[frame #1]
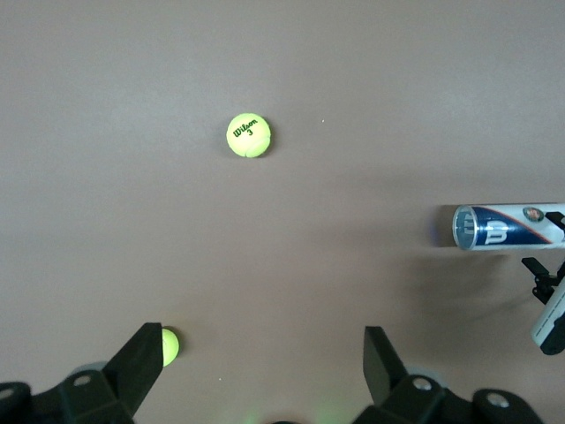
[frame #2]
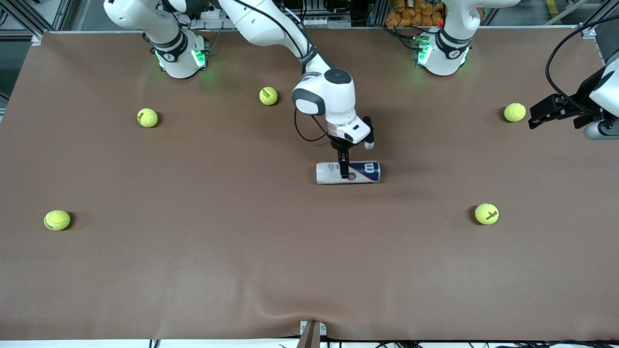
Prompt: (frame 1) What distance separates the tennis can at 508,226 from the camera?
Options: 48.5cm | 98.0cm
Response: 48.5cm

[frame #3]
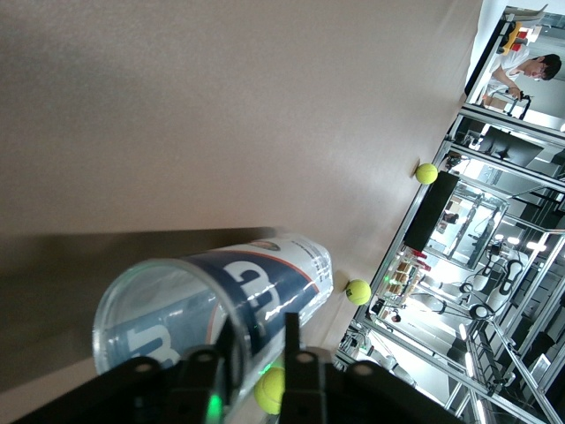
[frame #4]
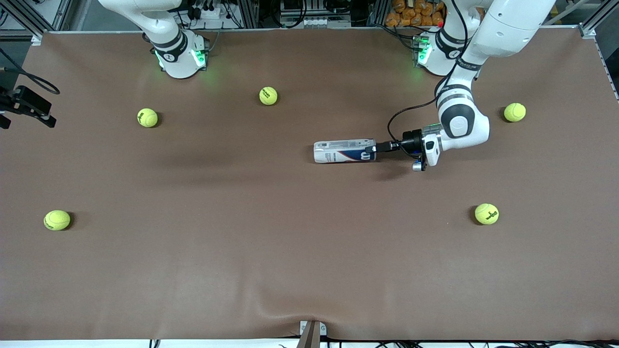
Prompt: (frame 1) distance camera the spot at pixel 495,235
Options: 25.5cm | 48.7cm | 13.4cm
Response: 48.7cm

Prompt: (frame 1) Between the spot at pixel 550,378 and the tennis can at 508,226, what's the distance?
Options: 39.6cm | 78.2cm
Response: 39.6cm

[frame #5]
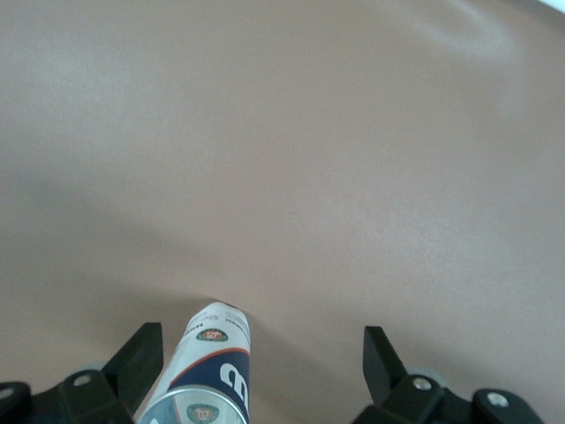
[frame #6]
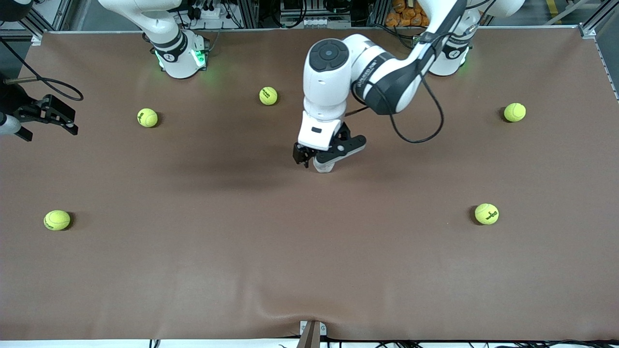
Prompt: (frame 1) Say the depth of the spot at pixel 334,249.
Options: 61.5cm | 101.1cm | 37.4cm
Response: 61.5cm

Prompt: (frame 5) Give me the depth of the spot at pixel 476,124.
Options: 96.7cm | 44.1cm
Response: 44.1cm

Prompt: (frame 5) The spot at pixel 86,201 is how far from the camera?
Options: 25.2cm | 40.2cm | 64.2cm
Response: 40.2cm

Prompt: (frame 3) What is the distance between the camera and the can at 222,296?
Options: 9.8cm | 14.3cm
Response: 14.3cm

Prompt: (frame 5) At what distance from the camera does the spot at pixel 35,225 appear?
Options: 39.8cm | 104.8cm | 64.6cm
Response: 39.8cm

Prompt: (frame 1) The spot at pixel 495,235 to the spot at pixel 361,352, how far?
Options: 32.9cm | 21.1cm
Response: 32.9cm

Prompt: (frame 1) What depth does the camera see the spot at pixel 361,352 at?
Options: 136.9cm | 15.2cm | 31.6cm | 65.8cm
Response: 65.8cm

